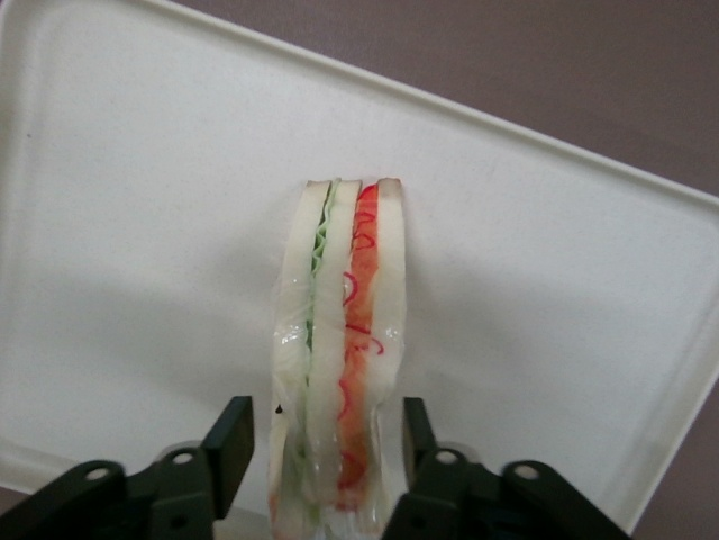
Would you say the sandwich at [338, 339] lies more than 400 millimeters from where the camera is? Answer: No.
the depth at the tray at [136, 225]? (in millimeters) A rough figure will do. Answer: 221
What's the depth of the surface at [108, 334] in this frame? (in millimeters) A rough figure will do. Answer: 233
